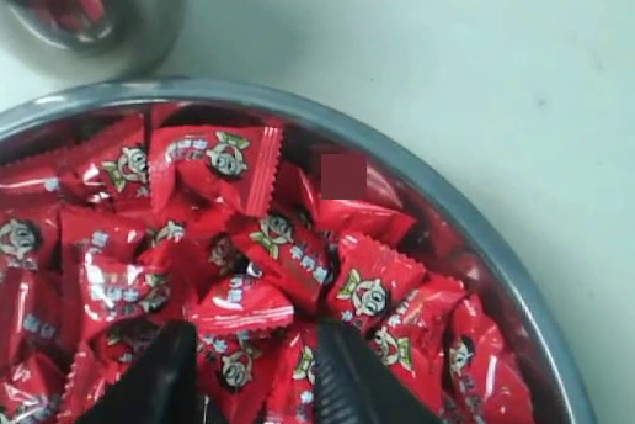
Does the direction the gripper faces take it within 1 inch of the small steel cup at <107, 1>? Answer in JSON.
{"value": false}

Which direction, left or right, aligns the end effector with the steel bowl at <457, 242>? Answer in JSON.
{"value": "right"}

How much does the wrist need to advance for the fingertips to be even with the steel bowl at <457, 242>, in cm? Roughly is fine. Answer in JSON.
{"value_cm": 6}

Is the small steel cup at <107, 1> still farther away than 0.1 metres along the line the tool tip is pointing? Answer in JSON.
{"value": false}

